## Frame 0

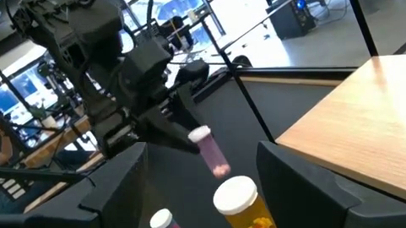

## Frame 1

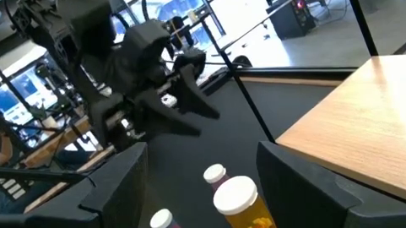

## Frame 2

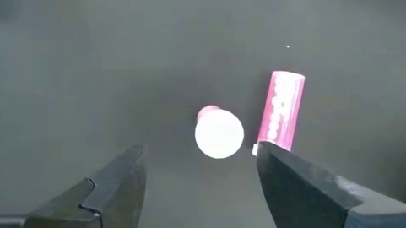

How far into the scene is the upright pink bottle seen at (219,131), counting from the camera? Estimated at 148 mm.
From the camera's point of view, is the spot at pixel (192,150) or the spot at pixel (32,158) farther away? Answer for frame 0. It would be the spot at pixel (32,158).
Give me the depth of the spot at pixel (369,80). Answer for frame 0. Roughly 352 mm from the viewpoint.
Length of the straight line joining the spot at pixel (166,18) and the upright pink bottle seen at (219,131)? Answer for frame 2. My estimate is 103 mm.
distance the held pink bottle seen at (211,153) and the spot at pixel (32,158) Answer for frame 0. Just about 2000 mm.
